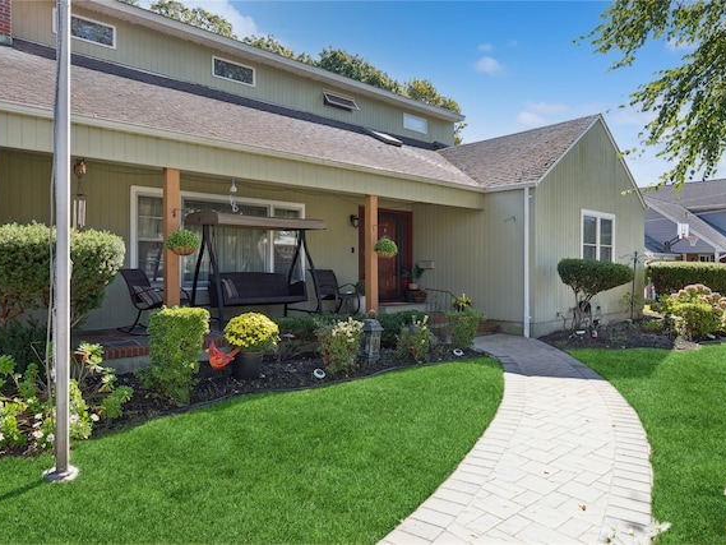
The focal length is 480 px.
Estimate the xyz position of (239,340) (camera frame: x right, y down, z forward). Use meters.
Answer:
(-1.38, 0.75, 5.28)

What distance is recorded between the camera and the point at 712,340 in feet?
29.8

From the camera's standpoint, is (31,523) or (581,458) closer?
(31,523)

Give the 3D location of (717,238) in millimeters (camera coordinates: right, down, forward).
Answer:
(17000, -1656, 23230)

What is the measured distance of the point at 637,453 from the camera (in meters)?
3.90

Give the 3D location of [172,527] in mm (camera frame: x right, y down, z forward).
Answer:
(-1072, 1437, 2664)

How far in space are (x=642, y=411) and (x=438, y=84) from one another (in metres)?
24.1

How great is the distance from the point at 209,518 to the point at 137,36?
9.67 meters

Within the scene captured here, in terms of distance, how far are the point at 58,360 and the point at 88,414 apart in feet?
4.08

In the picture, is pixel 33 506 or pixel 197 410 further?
pixel 197 410

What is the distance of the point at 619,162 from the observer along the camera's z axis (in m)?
11.9

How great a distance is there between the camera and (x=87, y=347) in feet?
13.5

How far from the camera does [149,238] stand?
7545mm

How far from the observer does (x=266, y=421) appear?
166 inches

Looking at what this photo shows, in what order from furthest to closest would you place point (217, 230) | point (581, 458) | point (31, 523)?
point (217, 230) → point (581, 458) → point (31, 523)

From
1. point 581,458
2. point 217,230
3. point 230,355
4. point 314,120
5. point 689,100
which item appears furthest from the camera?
point 314,120

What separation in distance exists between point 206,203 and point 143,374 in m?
4.17

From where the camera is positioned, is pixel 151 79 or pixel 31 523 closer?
pixel 31 523

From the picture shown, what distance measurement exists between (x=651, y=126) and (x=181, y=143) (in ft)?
20.9

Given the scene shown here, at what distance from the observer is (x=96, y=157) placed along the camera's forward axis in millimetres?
5364

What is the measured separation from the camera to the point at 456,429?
14.0ft

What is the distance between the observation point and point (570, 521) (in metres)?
2.88

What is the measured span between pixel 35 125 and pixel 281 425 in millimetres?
4076
